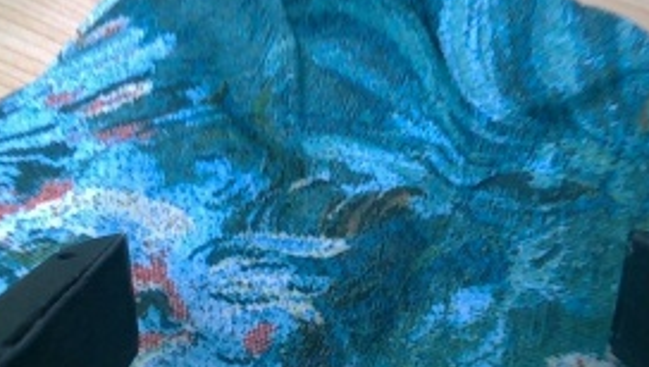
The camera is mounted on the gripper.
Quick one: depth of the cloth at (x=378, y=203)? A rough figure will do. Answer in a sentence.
Its depth is about 11 centimeters.
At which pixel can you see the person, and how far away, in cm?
No person in view, so I can't say.
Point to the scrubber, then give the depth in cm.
I can't tell, because I don't see any scrubber.
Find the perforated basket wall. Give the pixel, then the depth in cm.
The camera can't see the perforated basket wall from here.
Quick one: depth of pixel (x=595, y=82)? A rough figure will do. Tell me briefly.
11 centimeters.
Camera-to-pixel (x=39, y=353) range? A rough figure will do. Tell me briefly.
Close to 6 centimeters.
